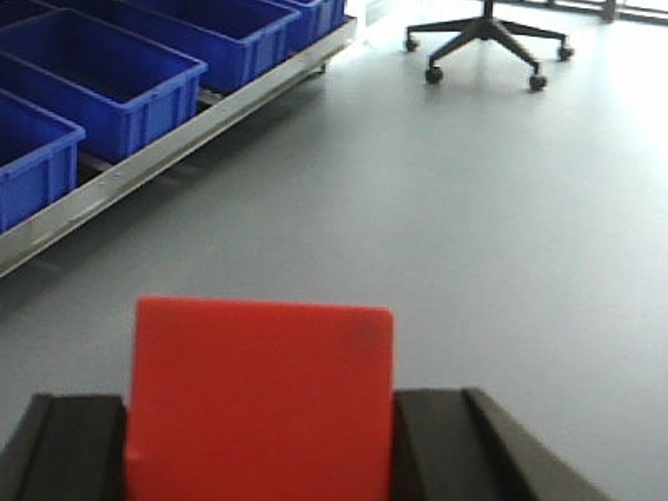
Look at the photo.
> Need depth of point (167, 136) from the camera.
2.02 meters
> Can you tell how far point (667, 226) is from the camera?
2.18 meters
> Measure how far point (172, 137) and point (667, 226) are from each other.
1.26 meters
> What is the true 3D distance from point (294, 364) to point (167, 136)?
1.98 meters
